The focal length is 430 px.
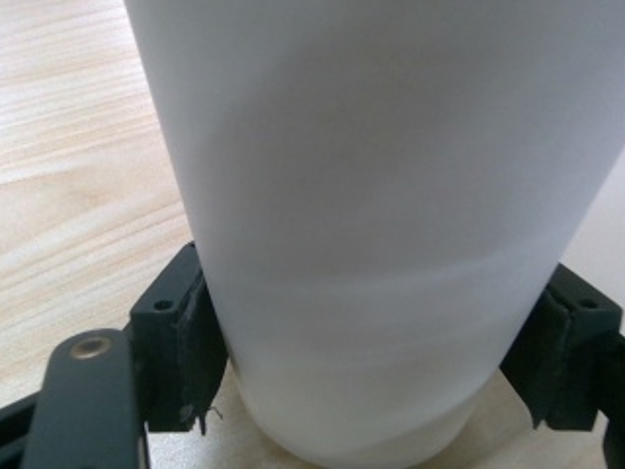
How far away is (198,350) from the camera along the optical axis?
0.245 ft

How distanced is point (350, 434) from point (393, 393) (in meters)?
0.015

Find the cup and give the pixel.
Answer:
(409, 196)

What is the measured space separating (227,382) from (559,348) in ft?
0.217

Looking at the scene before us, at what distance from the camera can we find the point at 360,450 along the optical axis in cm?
8.1

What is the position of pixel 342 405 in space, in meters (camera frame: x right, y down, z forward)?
(0.005, 0.029, 0.071)

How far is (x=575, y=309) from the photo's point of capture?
67 mm

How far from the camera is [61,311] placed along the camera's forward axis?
12.2 cm

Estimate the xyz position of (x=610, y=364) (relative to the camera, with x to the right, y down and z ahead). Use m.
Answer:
(0.047, 0.020, 0.065)

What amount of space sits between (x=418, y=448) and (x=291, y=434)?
25 millimetres

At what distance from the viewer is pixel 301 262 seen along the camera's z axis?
52mm

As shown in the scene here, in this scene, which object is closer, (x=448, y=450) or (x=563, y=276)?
(x=563, y=276)

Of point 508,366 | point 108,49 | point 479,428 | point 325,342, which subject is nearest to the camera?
point 325,342

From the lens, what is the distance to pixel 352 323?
0.190ft

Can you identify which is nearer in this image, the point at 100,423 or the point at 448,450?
the point at 100,423

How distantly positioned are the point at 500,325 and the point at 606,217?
0.103 m

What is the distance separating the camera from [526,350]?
0.078m

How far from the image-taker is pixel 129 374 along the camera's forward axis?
0.193 ft
